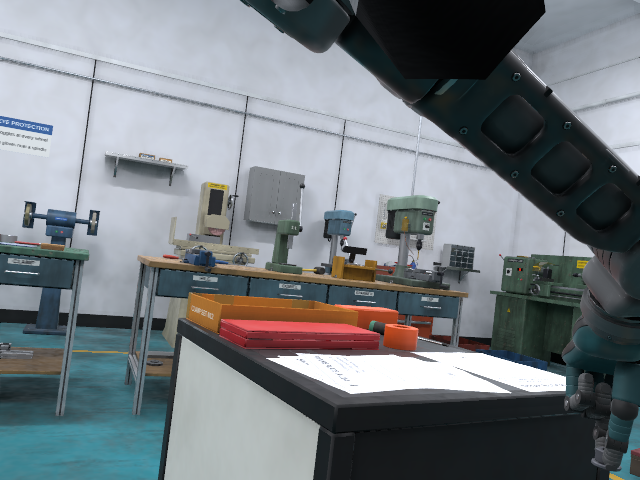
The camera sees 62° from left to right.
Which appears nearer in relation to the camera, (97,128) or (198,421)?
(198,421)

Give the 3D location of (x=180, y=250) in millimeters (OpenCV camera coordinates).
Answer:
(-1302, 98, 4930)

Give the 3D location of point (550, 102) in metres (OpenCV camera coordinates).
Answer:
(0.143, -0.085, 0.327)

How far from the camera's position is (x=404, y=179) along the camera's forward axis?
270.99 inches

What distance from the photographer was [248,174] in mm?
6034

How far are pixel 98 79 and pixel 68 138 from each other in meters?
0.670

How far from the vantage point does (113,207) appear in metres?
5.458

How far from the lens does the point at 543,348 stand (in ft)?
20.647

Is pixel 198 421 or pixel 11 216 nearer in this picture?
pixel 198 421

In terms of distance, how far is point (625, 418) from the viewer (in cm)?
47.3

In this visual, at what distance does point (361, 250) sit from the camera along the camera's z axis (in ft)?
12.217

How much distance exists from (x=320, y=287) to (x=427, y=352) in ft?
7.227

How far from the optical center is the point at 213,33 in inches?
230.13

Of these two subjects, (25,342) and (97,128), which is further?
(97,128)

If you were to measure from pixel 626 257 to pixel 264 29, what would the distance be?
624.8 centimetres

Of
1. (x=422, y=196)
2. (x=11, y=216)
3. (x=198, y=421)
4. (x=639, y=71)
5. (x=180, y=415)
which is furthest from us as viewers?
(x=639, y=71)

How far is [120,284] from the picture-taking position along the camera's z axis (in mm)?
5498

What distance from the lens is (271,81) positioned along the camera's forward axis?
612.7cm

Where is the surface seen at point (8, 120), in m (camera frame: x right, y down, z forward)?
(-2.985, -1.145, 5.064)

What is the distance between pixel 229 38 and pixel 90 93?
5.328 feet

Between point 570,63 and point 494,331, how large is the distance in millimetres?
3745

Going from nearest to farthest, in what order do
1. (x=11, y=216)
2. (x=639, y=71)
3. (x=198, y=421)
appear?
1. (x=198, y=421)
2. (x=11, y=216)
3. (x=639, y=71)

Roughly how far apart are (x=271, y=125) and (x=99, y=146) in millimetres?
1881
